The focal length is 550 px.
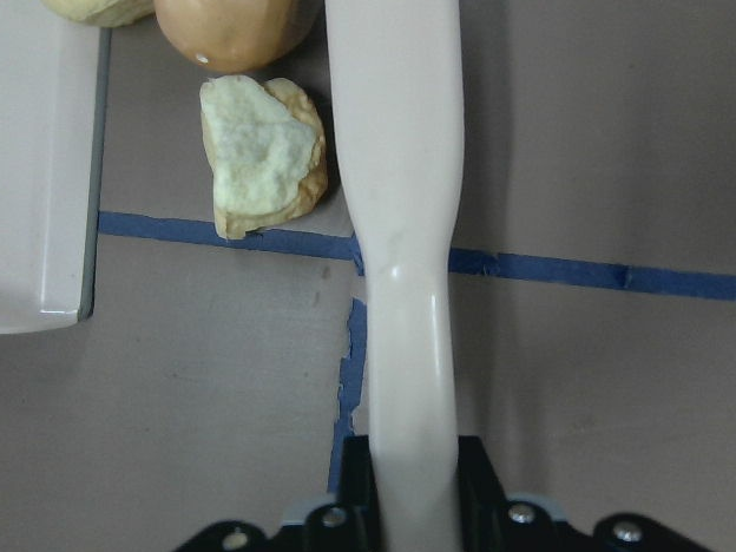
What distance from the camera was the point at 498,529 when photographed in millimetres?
110

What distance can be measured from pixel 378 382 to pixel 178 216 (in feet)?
0.450

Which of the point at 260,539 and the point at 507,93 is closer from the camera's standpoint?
the point at 260,539

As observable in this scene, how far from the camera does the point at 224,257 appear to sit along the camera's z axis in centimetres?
23.4

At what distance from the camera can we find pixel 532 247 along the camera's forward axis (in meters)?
0.218

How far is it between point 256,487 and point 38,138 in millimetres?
181

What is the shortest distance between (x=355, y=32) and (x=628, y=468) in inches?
7.47

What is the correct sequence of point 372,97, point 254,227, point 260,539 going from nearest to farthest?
point 260,539 < point 372,97 < point 254,227

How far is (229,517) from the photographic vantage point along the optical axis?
9.38 inches

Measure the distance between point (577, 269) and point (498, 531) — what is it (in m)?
0.131

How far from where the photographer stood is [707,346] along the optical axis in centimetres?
21.0

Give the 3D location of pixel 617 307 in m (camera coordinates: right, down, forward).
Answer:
(0.098, 0.012, 0.214)

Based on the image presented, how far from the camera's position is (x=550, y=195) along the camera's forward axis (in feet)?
0.709

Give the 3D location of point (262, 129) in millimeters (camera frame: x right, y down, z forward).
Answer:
(-39, -54, 201)

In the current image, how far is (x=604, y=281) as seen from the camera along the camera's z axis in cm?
21.4

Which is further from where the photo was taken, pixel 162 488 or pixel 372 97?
pixel 162 488

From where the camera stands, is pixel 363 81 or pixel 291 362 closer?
pixel 363 81

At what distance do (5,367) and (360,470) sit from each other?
0.199m

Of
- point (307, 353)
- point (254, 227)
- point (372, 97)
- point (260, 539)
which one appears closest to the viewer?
point (260, 539)

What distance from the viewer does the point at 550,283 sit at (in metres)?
0.217

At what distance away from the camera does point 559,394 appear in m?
0.218

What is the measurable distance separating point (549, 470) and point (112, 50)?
25.5 cm

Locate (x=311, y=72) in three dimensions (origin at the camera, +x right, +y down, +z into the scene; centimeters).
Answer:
(-2.3, -8.4, 22.7)
